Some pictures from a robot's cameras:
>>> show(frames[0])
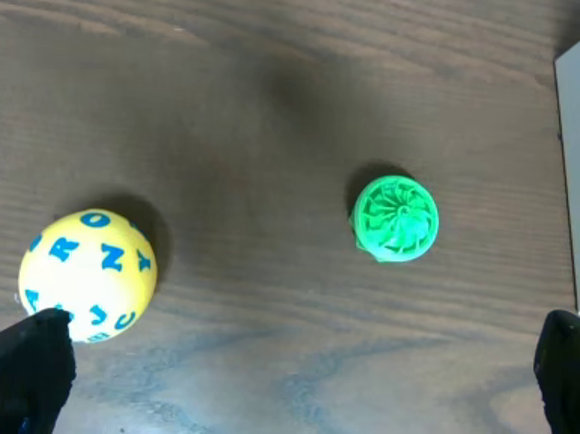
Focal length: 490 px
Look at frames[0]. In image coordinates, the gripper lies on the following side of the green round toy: left.
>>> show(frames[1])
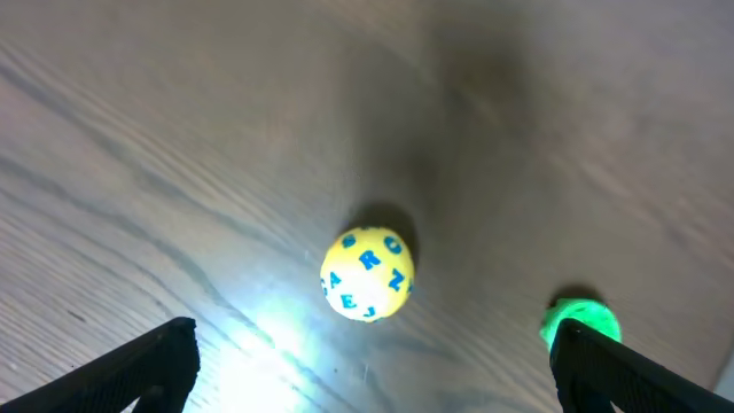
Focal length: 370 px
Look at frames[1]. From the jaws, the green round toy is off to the right as seen in the photo.
